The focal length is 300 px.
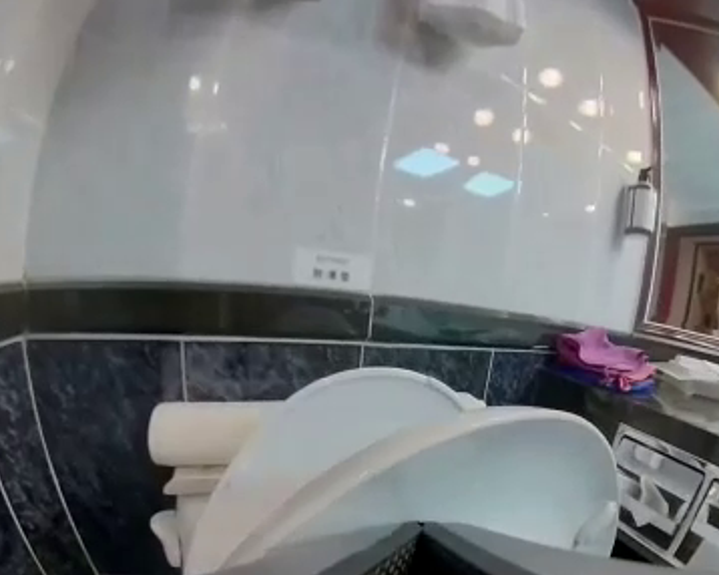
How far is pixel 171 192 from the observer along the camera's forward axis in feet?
1.159

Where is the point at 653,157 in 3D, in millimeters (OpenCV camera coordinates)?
(751, -411, 598)

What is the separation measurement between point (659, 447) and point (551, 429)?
0.389m

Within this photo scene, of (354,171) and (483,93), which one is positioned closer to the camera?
(354,171)

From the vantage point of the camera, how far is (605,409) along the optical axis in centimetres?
35.4

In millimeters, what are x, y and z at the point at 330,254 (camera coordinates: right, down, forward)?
(-37, -42, 402)

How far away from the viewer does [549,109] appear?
1.613 feet

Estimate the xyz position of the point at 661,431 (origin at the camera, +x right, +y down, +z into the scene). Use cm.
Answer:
(41.2, 17.4, 25.7)

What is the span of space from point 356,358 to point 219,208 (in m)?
0.256

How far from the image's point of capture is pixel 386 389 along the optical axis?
0.752ft

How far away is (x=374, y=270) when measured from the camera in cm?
41.7

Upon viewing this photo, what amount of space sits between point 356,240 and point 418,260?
0.093 m

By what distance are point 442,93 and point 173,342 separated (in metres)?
0.501

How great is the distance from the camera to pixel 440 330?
443 mm

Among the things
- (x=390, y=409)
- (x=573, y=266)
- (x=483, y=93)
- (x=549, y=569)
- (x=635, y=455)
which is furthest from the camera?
(x=573, y=266)

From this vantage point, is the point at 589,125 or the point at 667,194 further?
the point at 667,194

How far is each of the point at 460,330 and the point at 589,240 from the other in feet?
1.195

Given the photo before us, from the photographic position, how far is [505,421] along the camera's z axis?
0.100 metres

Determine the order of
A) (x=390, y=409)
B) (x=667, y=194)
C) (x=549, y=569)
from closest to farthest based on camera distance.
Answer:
(x=549, y=569)
(x=390, y=409)
(x=667, y=194)

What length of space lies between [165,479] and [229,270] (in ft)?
0.983

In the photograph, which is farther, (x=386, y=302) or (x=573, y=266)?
(x=573, y=266)

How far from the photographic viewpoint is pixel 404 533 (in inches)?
3.09

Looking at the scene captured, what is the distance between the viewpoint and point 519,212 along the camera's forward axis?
477 millimetres
